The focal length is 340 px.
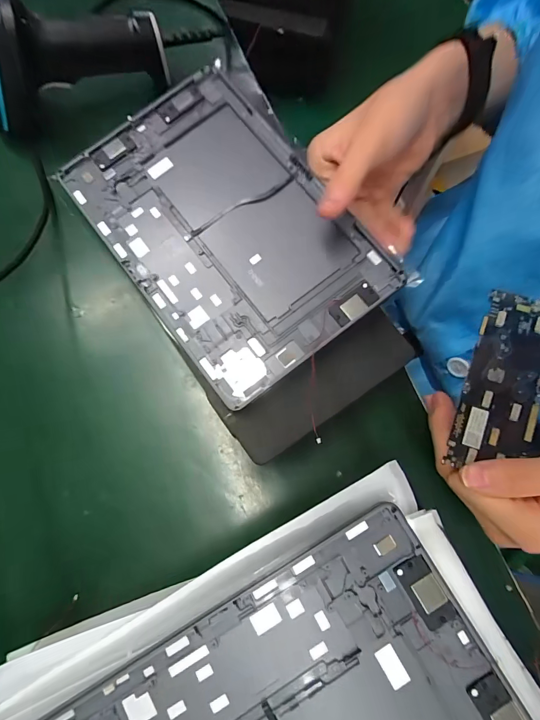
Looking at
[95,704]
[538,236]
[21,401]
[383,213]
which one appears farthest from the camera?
[383,213]

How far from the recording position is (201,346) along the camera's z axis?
264 millimetres

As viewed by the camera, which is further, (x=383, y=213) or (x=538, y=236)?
(x=383, y=213)

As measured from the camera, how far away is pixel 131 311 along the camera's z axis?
29.0 centimetres

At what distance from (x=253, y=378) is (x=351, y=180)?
154 mm

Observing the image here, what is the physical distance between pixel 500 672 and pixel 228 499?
0.19 metres

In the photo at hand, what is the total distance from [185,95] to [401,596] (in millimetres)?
408

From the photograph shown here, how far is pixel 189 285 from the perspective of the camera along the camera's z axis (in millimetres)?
279

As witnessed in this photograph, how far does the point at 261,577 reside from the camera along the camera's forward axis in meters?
0.18

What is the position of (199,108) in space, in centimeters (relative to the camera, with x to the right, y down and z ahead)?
(-6.1, -21.0, 31.2)

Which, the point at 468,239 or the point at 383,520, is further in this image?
the point at 468,239

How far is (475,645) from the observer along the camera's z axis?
0.574ft

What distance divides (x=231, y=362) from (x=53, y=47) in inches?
12.05

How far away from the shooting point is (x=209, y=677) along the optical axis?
166mm

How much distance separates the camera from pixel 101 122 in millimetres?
371

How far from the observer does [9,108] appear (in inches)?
12.78

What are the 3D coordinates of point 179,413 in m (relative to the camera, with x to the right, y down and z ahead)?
(-0.075, 0.045, 0.274)

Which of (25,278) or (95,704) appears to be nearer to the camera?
(95,704)

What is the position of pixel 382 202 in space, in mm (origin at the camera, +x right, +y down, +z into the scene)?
(94, -130, 308)

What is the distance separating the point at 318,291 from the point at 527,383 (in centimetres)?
15.2

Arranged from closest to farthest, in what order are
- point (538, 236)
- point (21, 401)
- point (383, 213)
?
point (538, 236), point (21, 401), point (383, 213)

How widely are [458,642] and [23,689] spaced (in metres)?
0.24

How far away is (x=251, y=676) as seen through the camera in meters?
0.17
